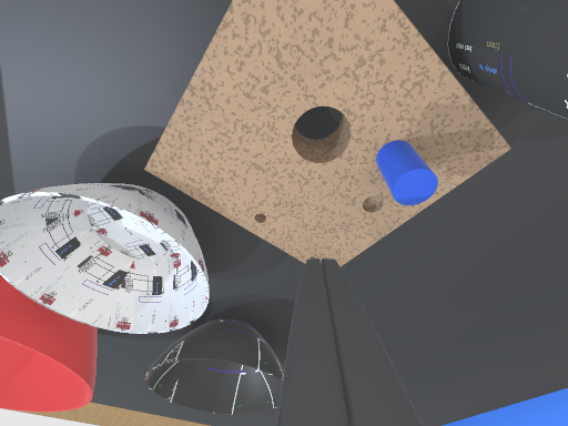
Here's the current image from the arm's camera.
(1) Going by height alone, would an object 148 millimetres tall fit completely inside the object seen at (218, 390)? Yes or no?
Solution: No
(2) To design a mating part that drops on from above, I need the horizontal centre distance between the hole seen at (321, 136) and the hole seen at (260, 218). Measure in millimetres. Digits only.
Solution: 78
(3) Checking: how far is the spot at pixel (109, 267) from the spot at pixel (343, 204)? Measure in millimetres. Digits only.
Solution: 255
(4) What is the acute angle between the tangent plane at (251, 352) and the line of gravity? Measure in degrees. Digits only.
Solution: 24
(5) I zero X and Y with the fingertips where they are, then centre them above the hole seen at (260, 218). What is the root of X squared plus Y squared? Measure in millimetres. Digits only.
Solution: 50
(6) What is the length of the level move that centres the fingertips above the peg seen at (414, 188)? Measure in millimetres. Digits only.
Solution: 55
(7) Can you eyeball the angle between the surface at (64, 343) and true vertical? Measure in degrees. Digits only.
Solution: 25
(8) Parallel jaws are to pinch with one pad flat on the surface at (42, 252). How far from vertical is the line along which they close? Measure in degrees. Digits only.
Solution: 63
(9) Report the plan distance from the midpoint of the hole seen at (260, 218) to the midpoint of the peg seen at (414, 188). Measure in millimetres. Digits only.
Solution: 104
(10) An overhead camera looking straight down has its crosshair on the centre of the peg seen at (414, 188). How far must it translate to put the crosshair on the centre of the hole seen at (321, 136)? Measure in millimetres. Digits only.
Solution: 50
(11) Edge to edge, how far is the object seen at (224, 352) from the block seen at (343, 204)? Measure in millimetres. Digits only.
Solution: 139
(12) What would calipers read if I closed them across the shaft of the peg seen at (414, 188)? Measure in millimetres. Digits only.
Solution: 23
